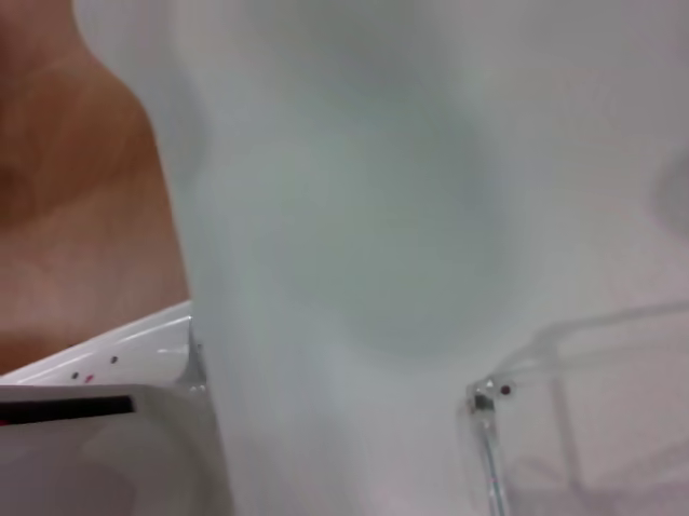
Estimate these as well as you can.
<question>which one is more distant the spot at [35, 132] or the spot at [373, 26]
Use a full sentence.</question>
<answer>Of the pair the spot at [35, 132] and the spot at [373, 26], the one farther out is the spot at [35, 132].</answer>
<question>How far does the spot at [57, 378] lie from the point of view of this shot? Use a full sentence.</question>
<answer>The spot at [57, 378] lies at roughly 77.1 cm from the camera.</answer>
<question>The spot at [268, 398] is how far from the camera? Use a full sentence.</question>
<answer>From the viewpoint of this photo, the spot at [268, 398] is 24.7 cm away.</answer>
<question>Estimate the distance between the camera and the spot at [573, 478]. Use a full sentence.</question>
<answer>From the viewpoint of this photo, the spot at [573, 478] is 21.8 cm away.</answer>
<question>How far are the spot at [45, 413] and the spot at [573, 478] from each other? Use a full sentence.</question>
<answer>The distance separating the spot at [45, 413] and the spot at [573, 478] is roughly 42.5 cm.</answer>
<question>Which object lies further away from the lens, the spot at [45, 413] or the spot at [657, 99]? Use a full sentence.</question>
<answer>Of the spot at [45, 413] and the spot at [657, 99], the more remote from the camera is the spot at [45, 413].</answer>
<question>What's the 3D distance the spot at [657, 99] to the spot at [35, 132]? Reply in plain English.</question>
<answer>Straight-line distance, the spot at [657, 99] to the spot at [35, 132]: 111.8 cm.</answer>
